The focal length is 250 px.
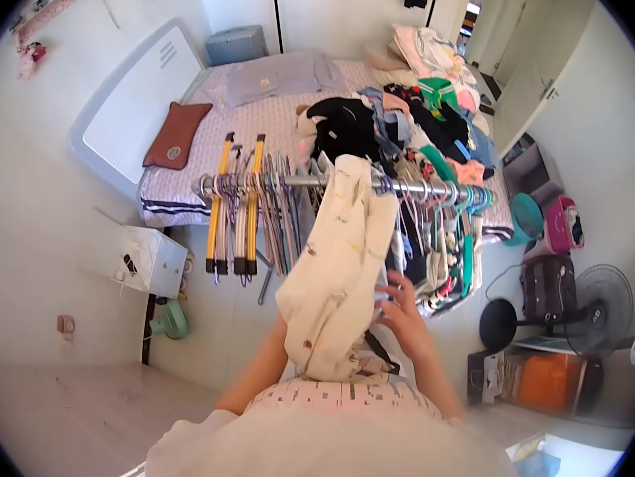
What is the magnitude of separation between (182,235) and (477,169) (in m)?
1.763

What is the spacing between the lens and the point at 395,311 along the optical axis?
342mm

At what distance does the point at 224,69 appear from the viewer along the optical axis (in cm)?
124.9

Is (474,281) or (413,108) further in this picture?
(413,108)

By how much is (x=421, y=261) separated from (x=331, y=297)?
0.374 meters

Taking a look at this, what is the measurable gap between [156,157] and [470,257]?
55.41 inches

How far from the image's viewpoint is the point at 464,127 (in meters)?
0.946

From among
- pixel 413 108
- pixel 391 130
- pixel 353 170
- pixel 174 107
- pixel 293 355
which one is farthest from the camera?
pixel 174 107

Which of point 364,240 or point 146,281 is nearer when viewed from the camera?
point 364,240

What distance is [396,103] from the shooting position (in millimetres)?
904

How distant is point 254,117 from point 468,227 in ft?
3.637

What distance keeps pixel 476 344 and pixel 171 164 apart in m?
1.928

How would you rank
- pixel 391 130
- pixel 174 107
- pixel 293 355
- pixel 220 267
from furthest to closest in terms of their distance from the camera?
pixel 174 107
pixel 391 130
pixel 220 267
pixel 293 355

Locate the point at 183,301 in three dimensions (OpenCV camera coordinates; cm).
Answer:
(-83.4, 38.8, 131.7)

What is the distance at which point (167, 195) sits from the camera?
39.47 inches

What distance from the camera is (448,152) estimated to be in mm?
982

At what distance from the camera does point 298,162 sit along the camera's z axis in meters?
1.043

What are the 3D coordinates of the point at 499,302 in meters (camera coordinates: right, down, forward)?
(1.223, 0.424, 1.259)

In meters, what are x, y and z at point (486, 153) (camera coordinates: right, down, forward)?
(0.883, -0.446, 0.996)

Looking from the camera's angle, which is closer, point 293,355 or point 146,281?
point 293,355

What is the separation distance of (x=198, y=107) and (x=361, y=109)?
91.4cm

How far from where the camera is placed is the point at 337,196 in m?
0.413

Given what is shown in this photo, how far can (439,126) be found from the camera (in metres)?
0.978
